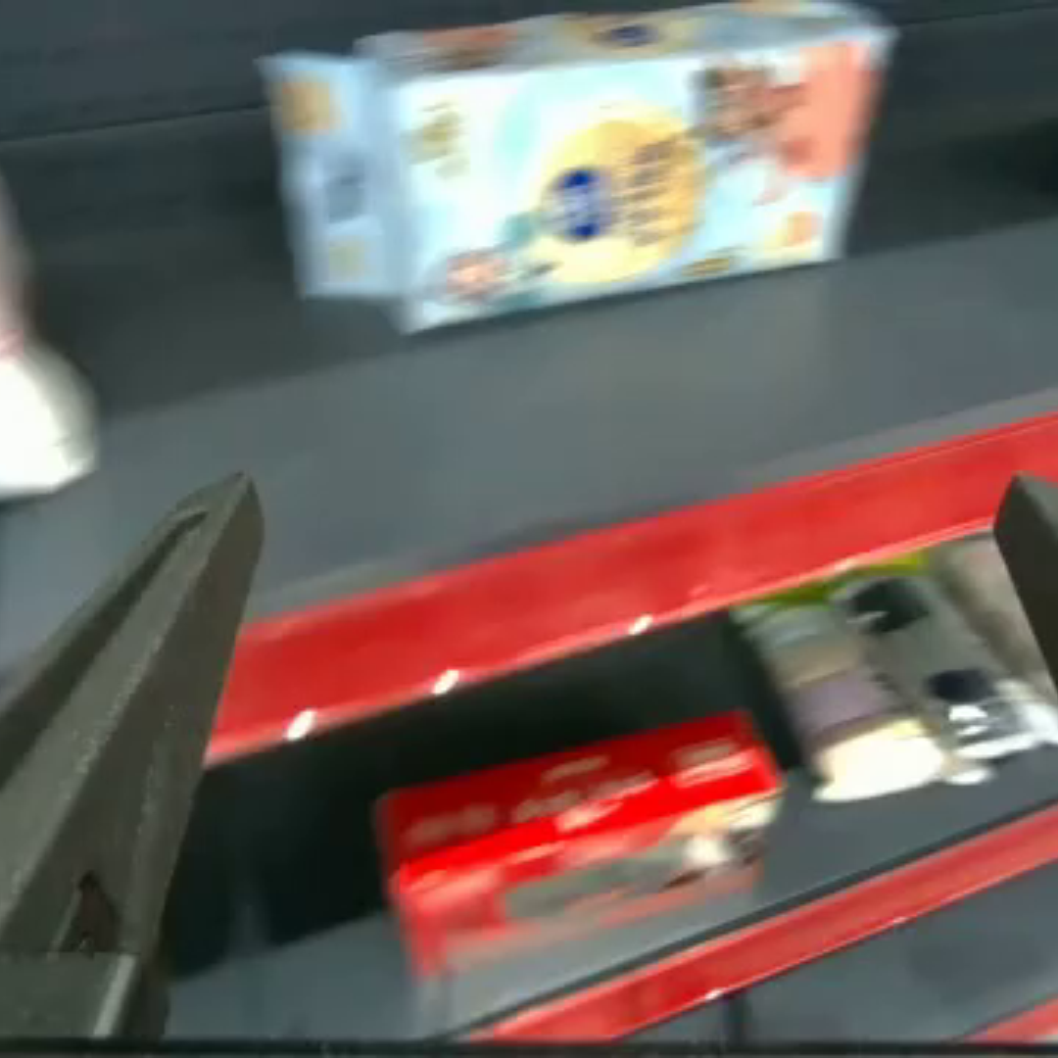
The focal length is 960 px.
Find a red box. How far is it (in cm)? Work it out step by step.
Pixel: (548, 847)
Endpoints: (393, 888), (776, 798)
Size in pixels = √((776 − 393)² + (888 − 798)²) = 393 px
True size ≈ 24.5 cm
Depth = focal length × true size / size in pixels = 960 × 24.5 / 393 = 59.8 cm
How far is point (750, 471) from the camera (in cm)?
35.7
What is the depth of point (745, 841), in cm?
63.9
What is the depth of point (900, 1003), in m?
1.026
